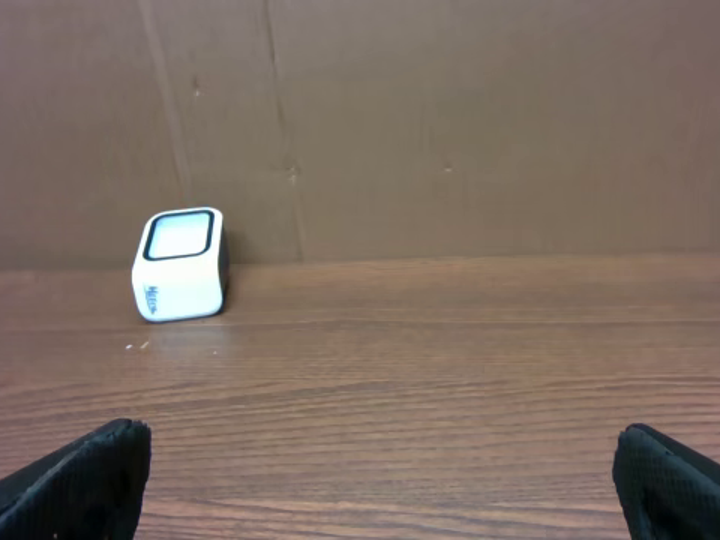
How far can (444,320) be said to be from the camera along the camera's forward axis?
487 mm

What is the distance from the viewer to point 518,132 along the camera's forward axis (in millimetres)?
550

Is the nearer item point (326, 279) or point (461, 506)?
point (461, 506)

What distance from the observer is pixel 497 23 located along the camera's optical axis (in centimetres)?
50.6

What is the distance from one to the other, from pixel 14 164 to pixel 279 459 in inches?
22.78

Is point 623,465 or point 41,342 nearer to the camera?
point 623,465

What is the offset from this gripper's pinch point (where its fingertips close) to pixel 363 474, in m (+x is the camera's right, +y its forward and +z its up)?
(-0.002, 0.227, -0.101)

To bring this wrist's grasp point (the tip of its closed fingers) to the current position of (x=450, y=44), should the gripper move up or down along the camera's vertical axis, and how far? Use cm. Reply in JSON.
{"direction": "up", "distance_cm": 28.0}

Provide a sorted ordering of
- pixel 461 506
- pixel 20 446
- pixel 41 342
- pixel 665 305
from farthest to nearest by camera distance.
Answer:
pixel 41 342 > pixel 665 305 > pixel 20 446 > pixel 461 506

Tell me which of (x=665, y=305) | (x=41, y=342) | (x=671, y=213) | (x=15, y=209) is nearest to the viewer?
(x=665, y=305)

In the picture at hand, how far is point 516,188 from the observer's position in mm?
579

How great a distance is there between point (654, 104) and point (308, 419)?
493mm

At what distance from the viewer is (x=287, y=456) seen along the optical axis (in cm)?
34.2

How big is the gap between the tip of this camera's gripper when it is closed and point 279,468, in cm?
26.5

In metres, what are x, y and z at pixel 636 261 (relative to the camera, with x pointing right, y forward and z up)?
(0.333, 0.565, 0.010)

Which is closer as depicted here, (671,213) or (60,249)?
(671,213)

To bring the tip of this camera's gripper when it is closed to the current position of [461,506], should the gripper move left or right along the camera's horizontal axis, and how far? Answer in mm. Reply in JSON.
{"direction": "right", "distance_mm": 57}

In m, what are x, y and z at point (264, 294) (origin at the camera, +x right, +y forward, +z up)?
(-0.110, 0.573, -0.029)

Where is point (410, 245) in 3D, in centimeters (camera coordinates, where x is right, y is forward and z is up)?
(6.6, 62.9, 3.2)

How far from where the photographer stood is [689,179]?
1.793 feet

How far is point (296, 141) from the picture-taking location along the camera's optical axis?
0.591 meters

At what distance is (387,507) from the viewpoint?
0.970ft

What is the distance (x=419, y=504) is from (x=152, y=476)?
18.3 cm

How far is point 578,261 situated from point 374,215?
25.7 cm

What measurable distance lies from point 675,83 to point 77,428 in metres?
0.662

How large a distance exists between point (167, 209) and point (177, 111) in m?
0.130

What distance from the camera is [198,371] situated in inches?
17.54
